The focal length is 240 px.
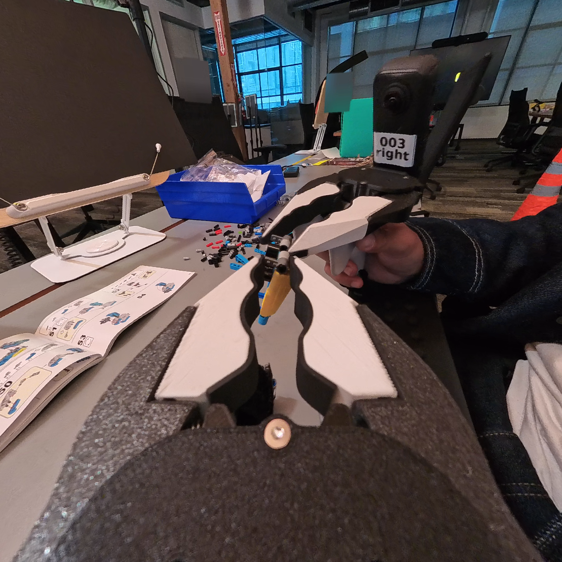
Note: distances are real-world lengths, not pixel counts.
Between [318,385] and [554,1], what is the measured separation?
25.751 feet

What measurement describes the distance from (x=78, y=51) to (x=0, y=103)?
16.5cm

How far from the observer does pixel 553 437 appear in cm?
19.1

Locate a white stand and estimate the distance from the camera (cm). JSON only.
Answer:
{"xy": [100, 249], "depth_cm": 49.8}

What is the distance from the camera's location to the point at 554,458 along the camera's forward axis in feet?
0.614

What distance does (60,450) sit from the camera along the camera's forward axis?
0.646 ft

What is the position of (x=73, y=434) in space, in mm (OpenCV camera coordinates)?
(-182, 135, 207)

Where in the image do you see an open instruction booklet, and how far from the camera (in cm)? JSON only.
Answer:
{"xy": [91, 319], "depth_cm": 30.9}

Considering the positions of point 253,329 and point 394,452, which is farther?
point 253,329

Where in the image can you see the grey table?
(146, 340)

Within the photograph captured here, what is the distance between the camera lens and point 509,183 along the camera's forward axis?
10.189 ft

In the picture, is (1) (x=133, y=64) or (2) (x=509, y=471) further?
(1) (x=133, y=64)

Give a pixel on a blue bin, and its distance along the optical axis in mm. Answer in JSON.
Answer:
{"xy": [222, 194], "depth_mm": 557}

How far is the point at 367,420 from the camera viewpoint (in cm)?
5.9

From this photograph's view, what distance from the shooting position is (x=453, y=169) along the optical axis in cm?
388.1

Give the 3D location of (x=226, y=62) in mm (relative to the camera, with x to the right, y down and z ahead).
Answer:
(-839, -3361, 3622)

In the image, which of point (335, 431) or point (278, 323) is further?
point (278, 323)

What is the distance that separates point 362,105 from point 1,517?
1.560 metres

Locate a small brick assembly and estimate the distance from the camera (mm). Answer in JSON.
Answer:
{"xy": [273, 291], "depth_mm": 150}

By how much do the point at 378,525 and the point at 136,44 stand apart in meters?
0.738

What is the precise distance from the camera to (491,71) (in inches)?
181.23

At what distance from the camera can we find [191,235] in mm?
557
